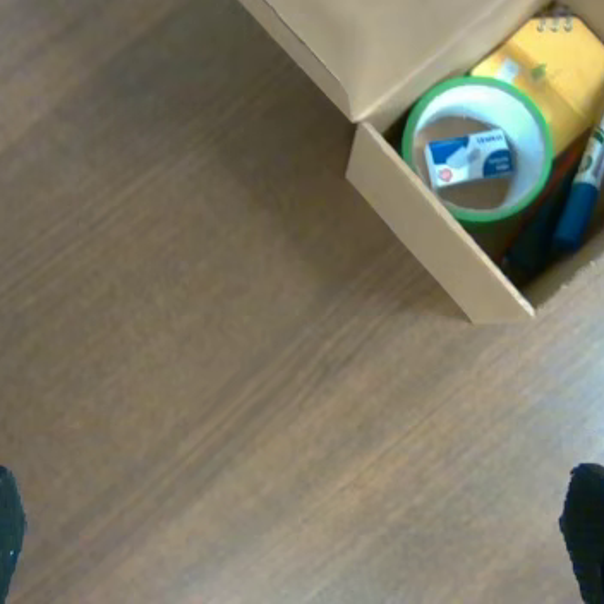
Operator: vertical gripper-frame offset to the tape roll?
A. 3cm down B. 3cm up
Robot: B.
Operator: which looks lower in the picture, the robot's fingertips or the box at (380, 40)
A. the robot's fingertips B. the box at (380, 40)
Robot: A.
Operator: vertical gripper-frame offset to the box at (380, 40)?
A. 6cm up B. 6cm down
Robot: A.
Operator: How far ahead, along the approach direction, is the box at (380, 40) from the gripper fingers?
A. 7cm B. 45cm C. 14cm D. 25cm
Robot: D.
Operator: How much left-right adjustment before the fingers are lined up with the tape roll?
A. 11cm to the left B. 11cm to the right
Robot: B.
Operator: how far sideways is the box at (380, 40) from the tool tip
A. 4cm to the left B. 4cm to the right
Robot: B.
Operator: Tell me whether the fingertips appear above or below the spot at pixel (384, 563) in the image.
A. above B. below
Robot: A.
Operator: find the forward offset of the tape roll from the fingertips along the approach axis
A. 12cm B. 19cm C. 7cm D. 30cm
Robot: D.
